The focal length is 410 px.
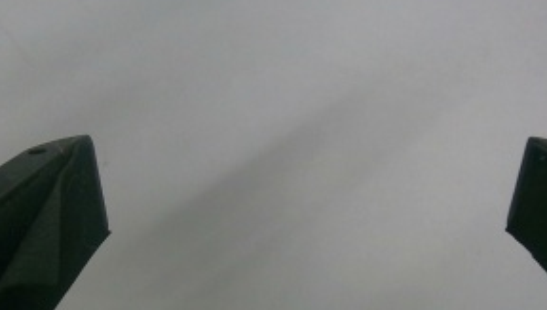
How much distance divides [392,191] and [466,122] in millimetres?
49

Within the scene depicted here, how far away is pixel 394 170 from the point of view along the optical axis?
18.1 centimetres

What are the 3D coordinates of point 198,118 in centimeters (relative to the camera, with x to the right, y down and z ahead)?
(-3.1, -1.5, 17.1)

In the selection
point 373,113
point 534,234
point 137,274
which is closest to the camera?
point 534,234

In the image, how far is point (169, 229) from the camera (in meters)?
0.164

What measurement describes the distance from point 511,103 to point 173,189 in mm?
161

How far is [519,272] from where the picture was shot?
0.605 feet

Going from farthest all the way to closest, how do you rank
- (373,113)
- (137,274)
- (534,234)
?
(373,113) > (137,274) > (534,234)

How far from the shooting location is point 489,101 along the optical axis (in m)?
0.192

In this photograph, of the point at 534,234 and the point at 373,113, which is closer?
the point at 534,234

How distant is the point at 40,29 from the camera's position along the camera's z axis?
0.167 metres

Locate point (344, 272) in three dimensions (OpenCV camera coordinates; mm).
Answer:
(30, 50, 173)

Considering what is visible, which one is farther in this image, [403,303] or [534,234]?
[403,303]

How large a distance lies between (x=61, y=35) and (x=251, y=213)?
10.3 cm

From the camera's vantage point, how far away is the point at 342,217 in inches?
6.90

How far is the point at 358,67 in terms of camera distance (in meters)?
0.184

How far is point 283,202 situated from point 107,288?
0.077m

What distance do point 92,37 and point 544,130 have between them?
20.8 cm

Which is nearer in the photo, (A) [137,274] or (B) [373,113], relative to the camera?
(A) [137,274]

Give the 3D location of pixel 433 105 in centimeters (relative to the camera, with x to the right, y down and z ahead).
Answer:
(7.4, -2.3, 18.8)

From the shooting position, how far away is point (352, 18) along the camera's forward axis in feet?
0.612

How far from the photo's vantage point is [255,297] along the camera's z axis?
0.166 metres
